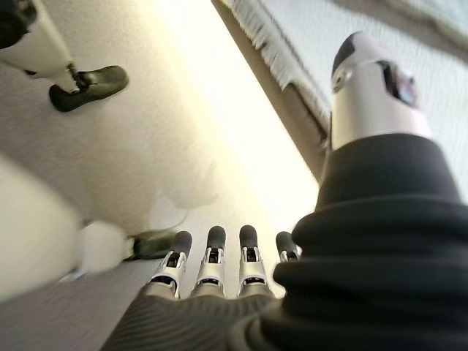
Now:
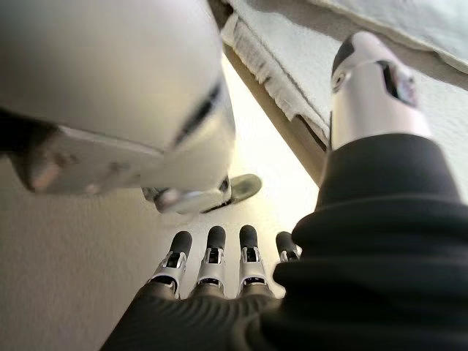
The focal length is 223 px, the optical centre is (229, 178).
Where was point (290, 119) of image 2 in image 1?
[283, 88]
